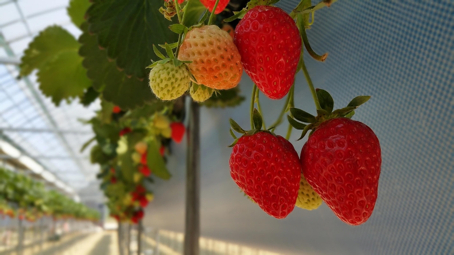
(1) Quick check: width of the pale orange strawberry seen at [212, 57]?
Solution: 1 in
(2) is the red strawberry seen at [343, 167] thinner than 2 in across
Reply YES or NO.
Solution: YES
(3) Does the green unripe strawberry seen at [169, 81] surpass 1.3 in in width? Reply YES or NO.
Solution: NO
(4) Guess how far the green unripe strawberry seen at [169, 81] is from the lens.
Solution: 9 in
